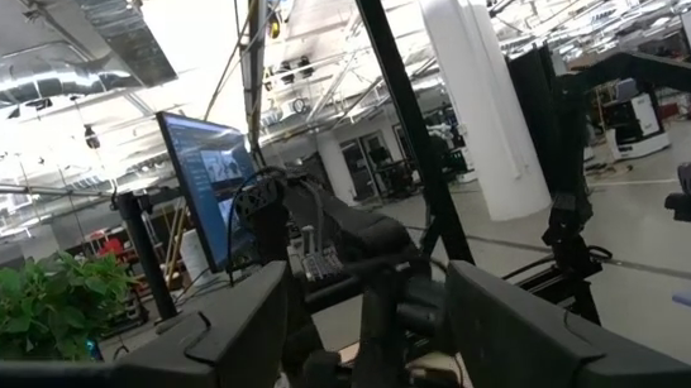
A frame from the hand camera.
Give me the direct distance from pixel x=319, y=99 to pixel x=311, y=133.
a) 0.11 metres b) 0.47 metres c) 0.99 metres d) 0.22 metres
b
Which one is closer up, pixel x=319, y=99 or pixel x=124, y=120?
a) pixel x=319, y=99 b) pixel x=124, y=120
b
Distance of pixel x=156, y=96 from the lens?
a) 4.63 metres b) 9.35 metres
a
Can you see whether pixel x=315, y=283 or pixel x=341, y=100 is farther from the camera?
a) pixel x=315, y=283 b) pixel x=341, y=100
b
